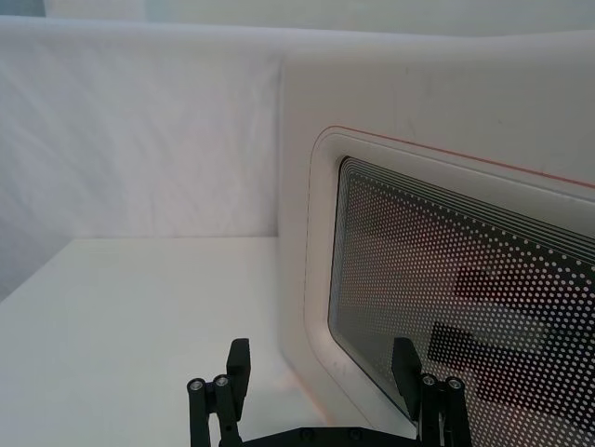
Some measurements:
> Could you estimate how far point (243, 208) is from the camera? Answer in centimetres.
about 56.9 cm
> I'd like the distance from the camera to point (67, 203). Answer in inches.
about 21.0 in
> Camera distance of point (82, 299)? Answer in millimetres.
about 412 mm
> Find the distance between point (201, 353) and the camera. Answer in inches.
about 13.5 in
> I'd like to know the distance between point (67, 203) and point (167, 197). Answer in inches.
about 5.7 in
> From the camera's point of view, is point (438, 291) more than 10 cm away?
yes
